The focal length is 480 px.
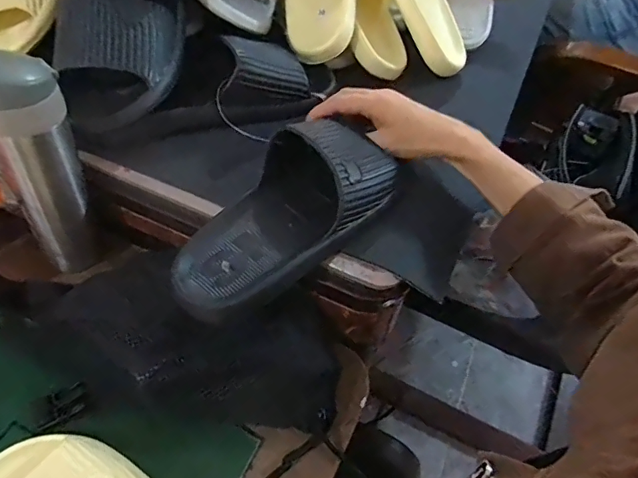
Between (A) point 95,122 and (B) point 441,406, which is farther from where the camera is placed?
(B) point 441,406

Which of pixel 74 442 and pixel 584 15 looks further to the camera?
pixel 584 15

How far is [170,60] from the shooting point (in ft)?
1.621

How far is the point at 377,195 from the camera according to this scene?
0.415m

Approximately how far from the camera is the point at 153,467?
39.9 centimetres

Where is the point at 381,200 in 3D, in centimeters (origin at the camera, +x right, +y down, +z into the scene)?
(5.4, -3.3, 41.5)

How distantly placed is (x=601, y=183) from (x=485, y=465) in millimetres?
716

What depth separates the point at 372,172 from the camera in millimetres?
420

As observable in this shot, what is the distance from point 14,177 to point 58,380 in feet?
0.613

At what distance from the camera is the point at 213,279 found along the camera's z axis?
1.263 ft

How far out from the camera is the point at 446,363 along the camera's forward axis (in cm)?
124.1

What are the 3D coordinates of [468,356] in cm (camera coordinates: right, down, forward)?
(39.1, 30.6, 124.1)

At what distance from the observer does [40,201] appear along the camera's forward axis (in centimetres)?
45.5

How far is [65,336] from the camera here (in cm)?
45.1

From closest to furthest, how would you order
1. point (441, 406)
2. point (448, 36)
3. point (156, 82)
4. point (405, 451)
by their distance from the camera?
point (156, 82), point (448, 36), point (405, 451), point (441, 406)

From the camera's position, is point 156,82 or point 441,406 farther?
point 441,406

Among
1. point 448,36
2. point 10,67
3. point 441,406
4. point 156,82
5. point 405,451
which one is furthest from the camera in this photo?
point 441,406

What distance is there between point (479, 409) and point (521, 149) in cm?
64.2

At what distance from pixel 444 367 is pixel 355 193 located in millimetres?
960

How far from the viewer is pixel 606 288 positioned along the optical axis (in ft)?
1.268

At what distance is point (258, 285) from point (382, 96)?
224 millimetres

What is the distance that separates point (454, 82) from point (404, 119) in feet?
0.664

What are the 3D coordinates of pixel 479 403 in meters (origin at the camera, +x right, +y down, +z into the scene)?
(0.404, 0.412, 1.192)
